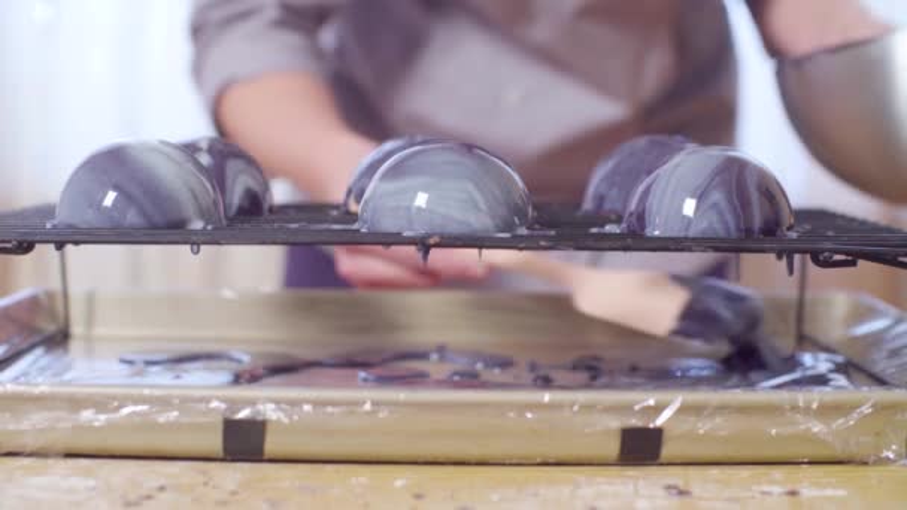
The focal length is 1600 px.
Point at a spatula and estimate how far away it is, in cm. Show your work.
Position in the image: (658, 301)
Edges: (485, 254), (789, 361)
Apparent size = sqrt((789 - 485)^2 + (361 - 254)^2) = 322 px
Physical size: about 16.0 cm
Distance from the camera = focal length * physical size / apparent size = 1600 * 16.0 / 322 = 79.5 cm
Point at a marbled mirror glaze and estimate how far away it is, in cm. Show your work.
Position in the image: (446, 193)
Edges: (366, 193), (527, 193)
Apparent size = 527 - 366 = 161 px
Physical size: about 6.7 cm
Distance from the camera = focal length * physical size / apparent size = 1600 * 6.7 / 161 = 66.6 cm
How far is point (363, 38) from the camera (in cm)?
104.0
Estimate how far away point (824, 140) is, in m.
0.751
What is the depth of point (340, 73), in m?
1.062
